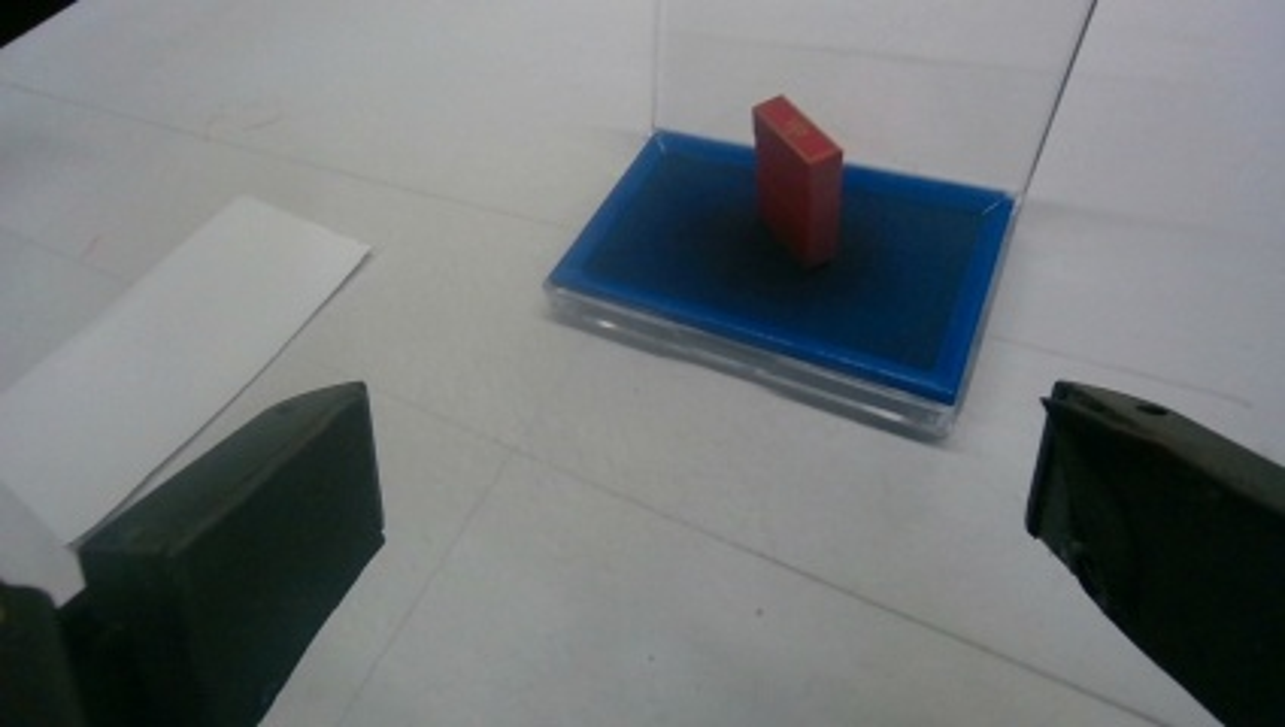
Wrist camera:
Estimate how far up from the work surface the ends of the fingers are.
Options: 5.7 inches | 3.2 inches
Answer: 3.2 inches
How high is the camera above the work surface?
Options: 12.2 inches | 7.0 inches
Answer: 7.0 inches
